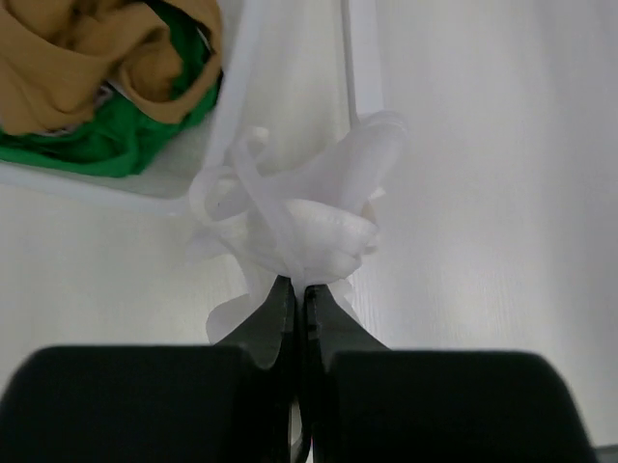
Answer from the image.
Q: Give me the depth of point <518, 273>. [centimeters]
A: The camera is 38.5cm from point <518, 273>.
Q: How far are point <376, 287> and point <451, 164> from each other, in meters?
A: It comes to 0.150m.
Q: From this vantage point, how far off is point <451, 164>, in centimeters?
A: 38.7cm, roughly.
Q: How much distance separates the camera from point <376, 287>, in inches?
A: Approximately 14.7in.
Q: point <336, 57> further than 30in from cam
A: no
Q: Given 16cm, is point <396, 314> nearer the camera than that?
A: no
